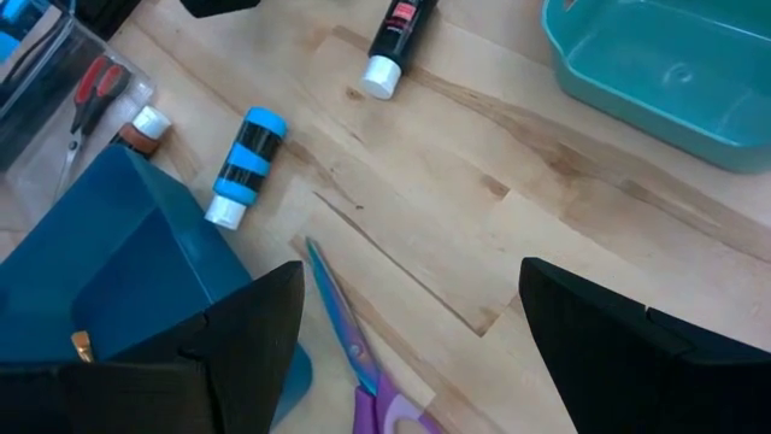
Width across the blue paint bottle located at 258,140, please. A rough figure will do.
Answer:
In reality, the blue paint bottle located at 258,140 is 3 cm wide.
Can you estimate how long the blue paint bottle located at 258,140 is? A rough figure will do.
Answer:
The estimate for the length of the blue paint bottle located at 258,140 is 10 cm.
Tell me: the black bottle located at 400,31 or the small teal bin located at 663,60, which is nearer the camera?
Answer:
Between the small teal bin located at 663,60 and the black bottle located at 400,31, the nearer to the camera turns out to be the small teal bin.
